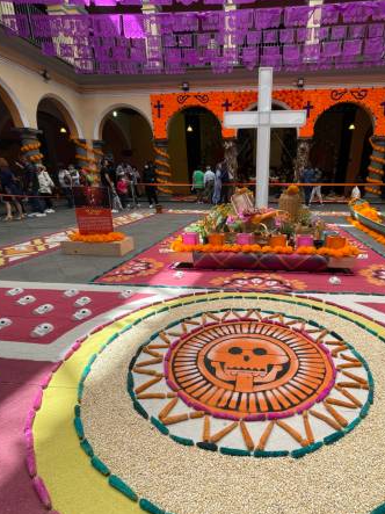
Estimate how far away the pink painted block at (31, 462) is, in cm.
162.5
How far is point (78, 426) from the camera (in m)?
1.810
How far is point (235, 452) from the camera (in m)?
1.664
